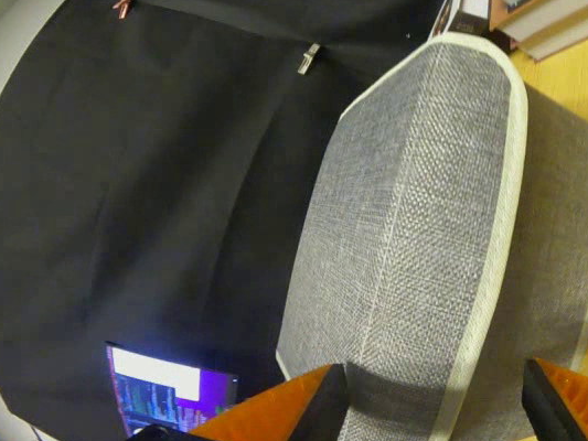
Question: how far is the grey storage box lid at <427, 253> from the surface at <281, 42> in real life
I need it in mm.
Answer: Approx. 1035mm

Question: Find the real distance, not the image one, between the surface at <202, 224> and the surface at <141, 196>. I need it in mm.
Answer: Approx. 200mm

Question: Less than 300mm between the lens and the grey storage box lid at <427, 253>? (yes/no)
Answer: Yes

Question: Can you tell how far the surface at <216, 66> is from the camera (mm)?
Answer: Approx. 958mm

